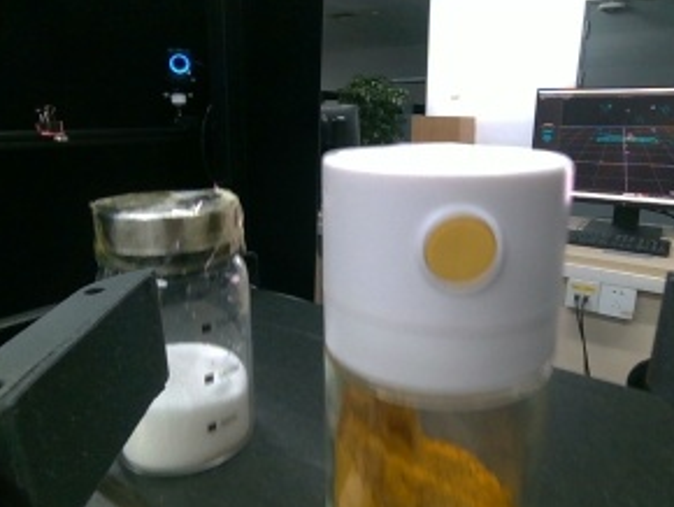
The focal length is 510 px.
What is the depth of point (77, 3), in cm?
127.7
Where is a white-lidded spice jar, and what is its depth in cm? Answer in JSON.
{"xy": [447, 333], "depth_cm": 11.4}
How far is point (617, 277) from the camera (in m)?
1.32
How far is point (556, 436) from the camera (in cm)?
49.4
